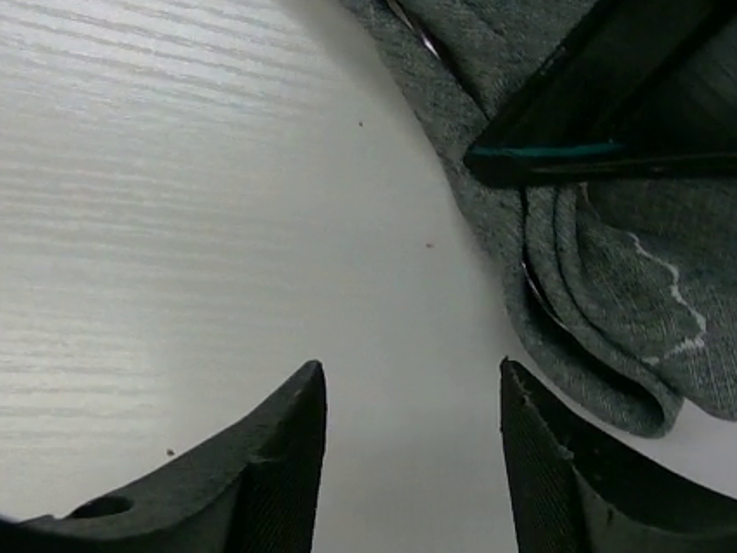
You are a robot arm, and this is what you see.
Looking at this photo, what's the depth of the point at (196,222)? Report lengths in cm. 19.6 centimetres
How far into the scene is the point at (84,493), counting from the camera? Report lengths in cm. 19.0 centimetres
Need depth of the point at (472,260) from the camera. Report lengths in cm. 21.4 centimetres
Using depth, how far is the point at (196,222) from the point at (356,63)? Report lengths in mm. 67 millimetres
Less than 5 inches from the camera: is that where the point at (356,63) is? no
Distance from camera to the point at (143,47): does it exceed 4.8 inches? yes
